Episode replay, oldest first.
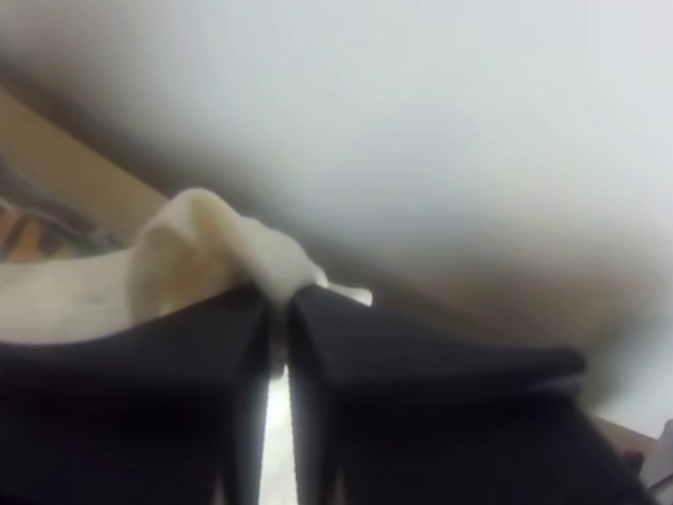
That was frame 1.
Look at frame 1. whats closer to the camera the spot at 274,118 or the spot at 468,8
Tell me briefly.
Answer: Should be the spot at 468,8.
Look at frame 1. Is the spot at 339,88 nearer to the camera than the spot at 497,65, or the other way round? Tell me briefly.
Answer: The nearer one is the spot at 497,65.
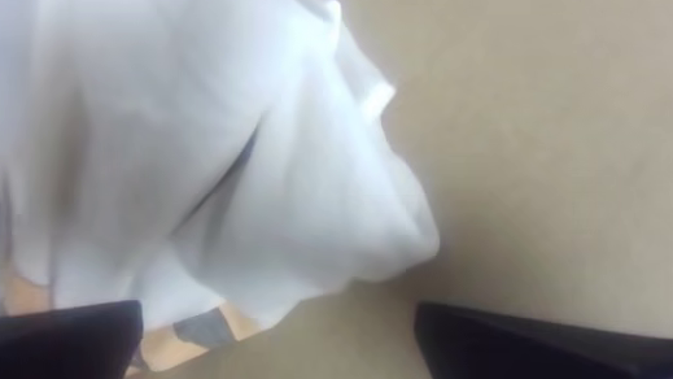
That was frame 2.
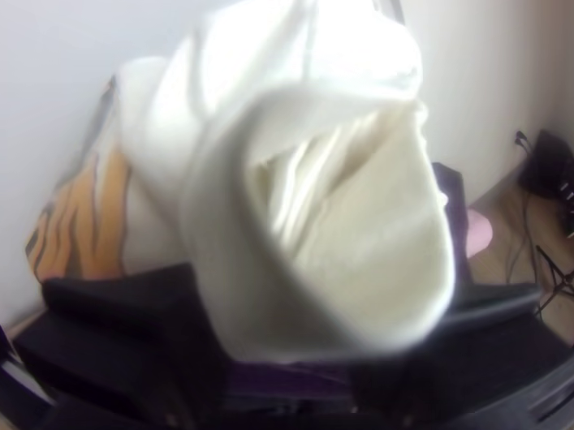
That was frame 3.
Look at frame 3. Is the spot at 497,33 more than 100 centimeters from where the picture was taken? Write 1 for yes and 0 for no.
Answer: 0
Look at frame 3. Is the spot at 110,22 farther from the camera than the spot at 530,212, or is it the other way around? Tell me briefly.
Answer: The spot at 530,212 is the farther one.
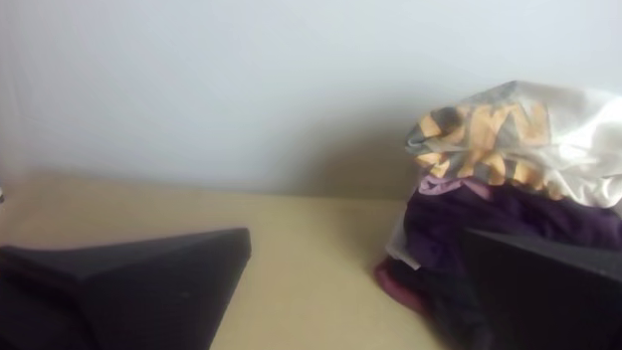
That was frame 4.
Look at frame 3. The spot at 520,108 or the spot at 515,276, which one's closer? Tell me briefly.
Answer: Looks like the spot at 520,108.
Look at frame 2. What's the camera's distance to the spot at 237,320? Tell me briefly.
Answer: 15.7 centimeters, roughly.
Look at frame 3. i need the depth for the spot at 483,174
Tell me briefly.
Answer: I'd estimate 85.7 centimeters.
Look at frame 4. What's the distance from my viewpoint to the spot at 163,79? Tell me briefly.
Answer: Around 70.0 centimeters.
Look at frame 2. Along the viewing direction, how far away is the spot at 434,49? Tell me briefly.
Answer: It's about 13.7 centimeters away.
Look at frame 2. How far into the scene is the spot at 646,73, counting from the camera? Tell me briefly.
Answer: Its depth is about 9.5 centimeters.
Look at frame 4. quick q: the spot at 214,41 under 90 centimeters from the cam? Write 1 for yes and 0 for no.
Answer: 1
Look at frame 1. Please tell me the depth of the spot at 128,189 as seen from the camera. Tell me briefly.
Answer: The depth is 35.2 centimeters.
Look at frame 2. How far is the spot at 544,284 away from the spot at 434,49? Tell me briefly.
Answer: Around 7.9 centimeters, point to point.
